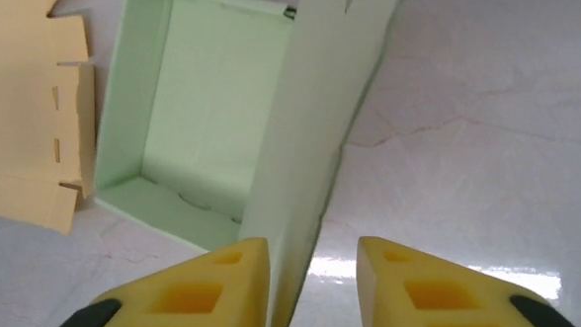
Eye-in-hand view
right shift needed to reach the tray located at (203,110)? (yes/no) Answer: No.
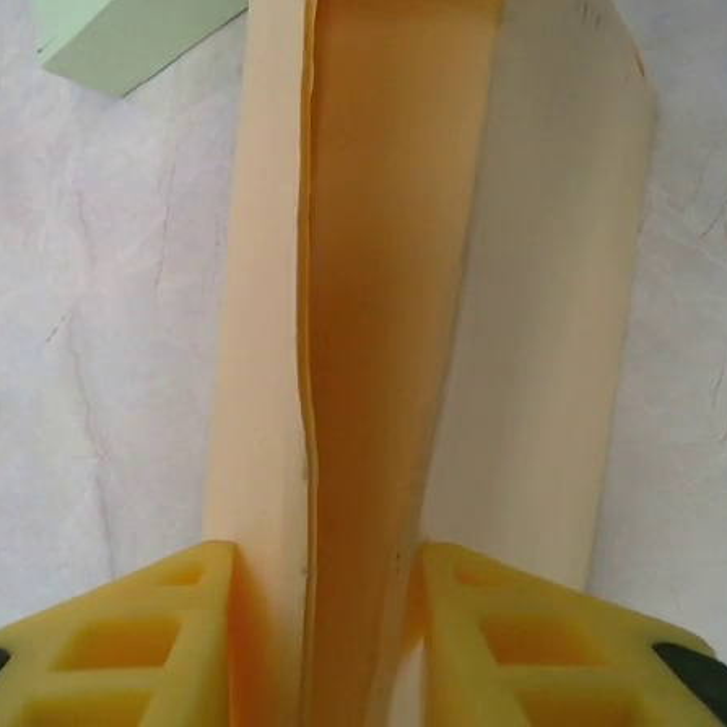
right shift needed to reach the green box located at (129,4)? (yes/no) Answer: No.
